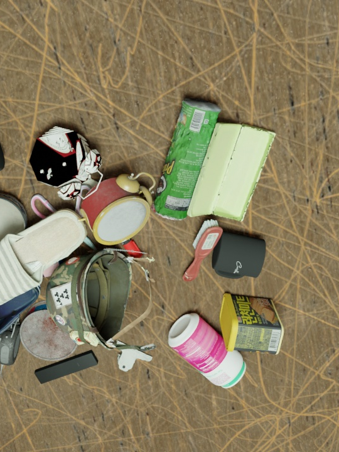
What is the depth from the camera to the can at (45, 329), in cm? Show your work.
Edge pixels: (32, 308), (69, 356)
Actual span across the view: about 13.3 cm
Span in the image = sqrt((69 - 32)^2 + (356 - 308)^2) = 61 px
Focal length: about 580 px
Depth = focal length * actual span / span in the image = 580 * 13.3 / 61 = 126.5 cm
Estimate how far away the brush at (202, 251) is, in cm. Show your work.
Edge pixels: (216, 220), (184, 280)
Actual span across the view: about 13.6 cm
Span in the image = sqrt((216 - 184)^2 + (280 - 220)^2) = 68 px
Depth = focal length * actual span / span in the image = 580 * 13.6 / 68 = 116.0 cm
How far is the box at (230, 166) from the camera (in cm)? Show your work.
Edge pixels: (248, 125), (217, 216)
Actual span across the view: about 18.1 cm
Span in the image = sqrt((248 - 217)^2 + (216 - 125)^2) = 96 px
Depth = focal length * actual span / span in the image = 580 * 18.1 / 96 = 109.4 cm
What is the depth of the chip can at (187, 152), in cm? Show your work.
Edge pixels: (202, 101), (166, 218)
Actual span across the view: about 22.9 cm
Span in the image = sqrt((202 - 166)^2 + (218 - 101)^2) = 122 px
Depth = focal length * actual span / span in the image = 580 * 22.9 / 122 = 108.9 cm
